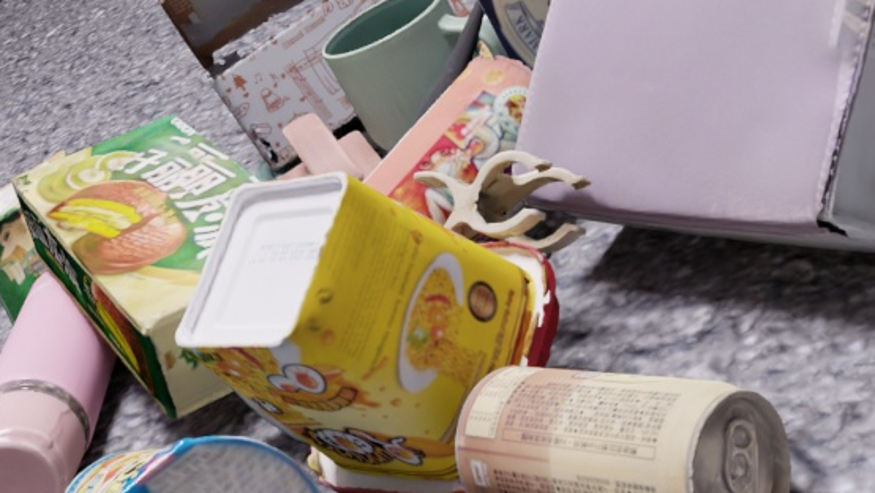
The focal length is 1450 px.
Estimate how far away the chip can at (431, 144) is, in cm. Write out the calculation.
Edge pixels: (528, 67), (530, 364)
Actual size across the view ≈ 15.1 cm
Size in the image = √((530 − 528)² + (364 − 67)²) = 297 px
Depth = focal length × actual size / size in the image = 1450 × 15.1 / 297 = 73.7 cm
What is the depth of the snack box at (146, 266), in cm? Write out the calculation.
Edge pixels: (173, 117), (173, 418)
Actual size across the view ≈ 17.4 cm
Size in the image = 418 − 117 = 301 px
Depth = focal length × actual size / size in the image = 1450 × 17.4 / 301 = 83.8 cm
